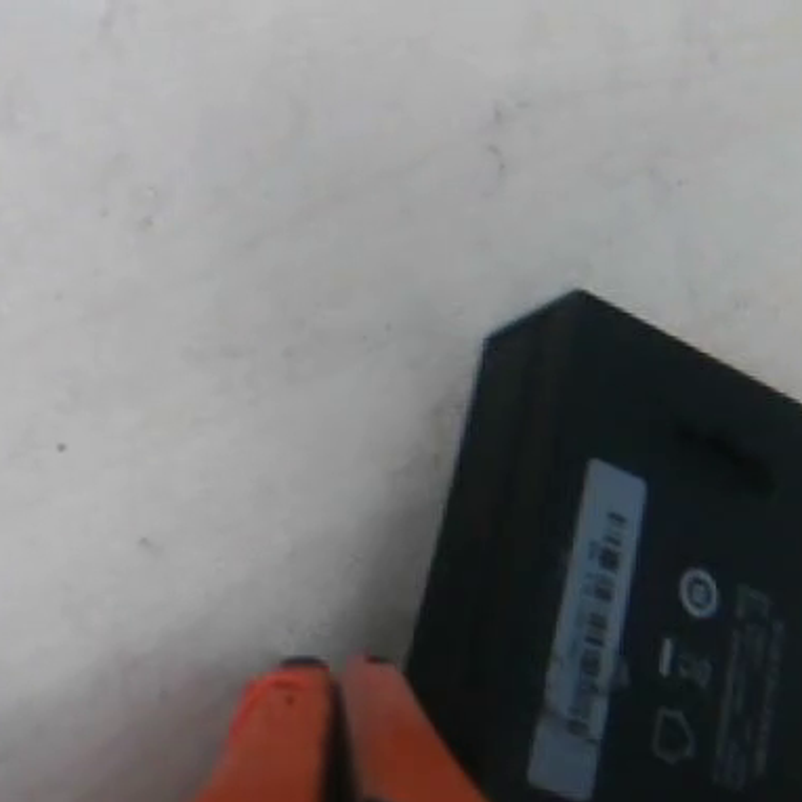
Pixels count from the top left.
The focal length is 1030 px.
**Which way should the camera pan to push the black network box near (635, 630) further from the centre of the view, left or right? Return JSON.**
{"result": "left"}

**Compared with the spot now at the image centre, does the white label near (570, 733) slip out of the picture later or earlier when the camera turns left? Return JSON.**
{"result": "earlier"}

